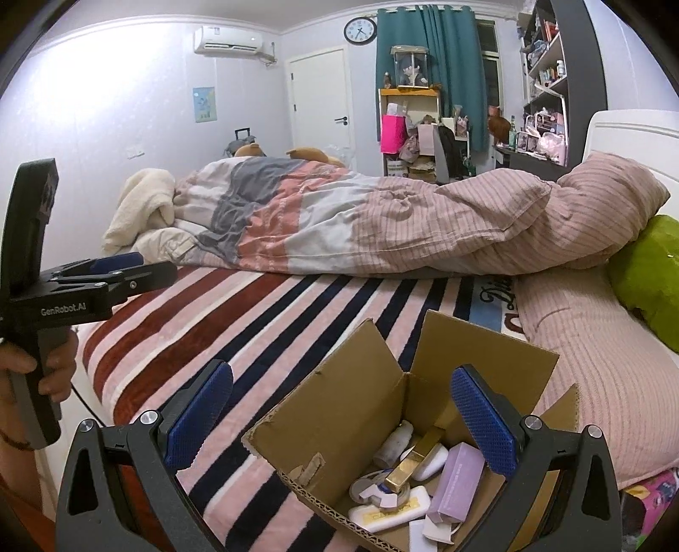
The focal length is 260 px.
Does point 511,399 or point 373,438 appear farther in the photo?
point 373,438

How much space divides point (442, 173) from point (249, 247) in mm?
1606

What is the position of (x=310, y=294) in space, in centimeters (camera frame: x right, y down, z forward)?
(-5.9, 1.0, 54.6)

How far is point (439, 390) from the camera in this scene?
22.2 centimetres

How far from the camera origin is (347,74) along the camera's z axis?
7.556 feet

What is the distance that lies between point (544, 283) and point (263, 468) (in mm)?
560

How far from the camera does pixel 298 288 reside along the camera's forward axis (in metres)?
0.57

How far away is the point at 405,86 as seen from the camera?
6.337ft

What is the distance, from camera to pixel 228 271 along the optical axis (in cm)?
64.6

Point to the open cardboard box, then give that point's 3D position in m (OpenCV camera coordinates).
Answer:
[340,404], at (0.001, 0.088, 0.189)

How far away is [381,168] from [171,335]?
2.92 m

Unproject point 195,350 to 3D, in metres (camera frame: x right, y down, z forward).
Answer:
(-0.258, 0.109, 0.415)

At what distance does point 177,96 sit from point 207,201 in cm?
205.6

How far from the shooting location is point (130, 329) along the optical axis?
1.485 feet

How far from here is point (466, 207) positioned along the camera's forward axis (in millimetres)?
446

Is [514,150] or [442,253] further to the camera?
[514,150]

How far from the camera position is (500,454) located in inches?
2.36

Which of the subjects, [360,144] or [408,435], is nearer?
[408,435]
